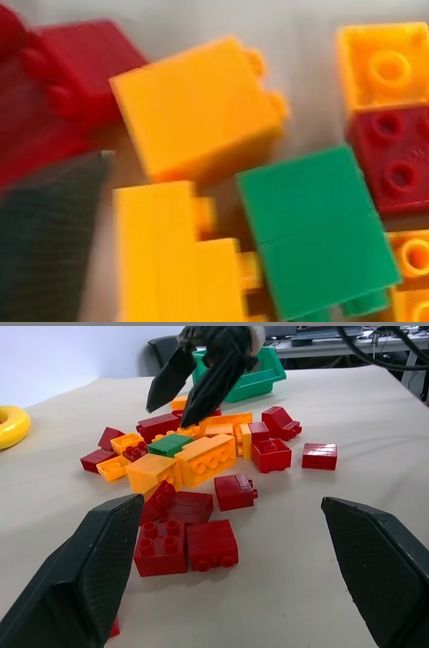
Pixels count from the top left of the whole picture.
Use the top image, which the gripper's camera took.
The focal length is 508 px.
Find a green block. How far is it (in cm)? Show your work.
Position in the image: (315, 227)
Edge pixels: (295, 158), (344, 314)
Apparent span = √((344 − 295)² + (314 − 158)²) = 164 px
Physical span ≈ 4.0 cm
Depth = focal length × physical span / apparent span = 508 × 4.0 / 164 = 12.4 cm
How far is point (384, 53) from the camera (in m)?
0.16
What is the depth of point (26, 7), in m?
0.18
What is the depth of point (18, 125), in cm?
14.5
